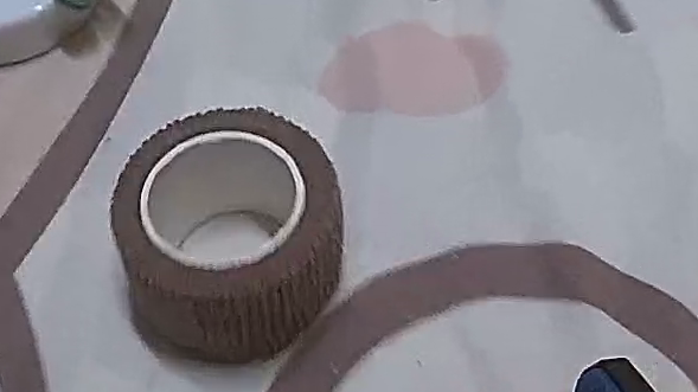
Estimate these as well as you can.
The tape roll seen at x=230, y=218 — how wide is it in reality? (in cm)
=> 3.9 cm
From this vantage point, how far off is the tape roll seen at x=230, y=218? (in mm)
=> 150 mm
